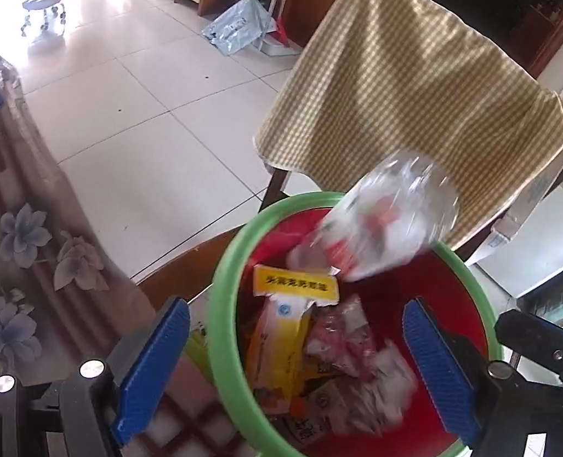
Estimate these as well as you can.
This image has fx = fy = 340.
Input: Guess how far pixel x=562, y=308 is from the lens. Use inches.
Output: About 43.4 inches.
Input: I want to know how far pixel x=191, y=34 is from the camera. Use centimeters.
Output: About 184.9 centimeters.
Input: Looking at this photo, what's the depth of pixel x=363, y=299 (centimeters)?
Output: About 38.1 centimeters.
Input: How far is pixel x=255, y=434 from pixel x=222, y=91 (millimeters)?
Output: About 1661 millimeters.
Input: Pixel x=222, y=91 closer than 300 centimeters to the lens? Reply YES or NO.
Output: YES.
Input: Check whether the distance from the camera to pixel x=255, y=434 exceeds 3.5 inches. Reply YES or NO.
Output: YES.
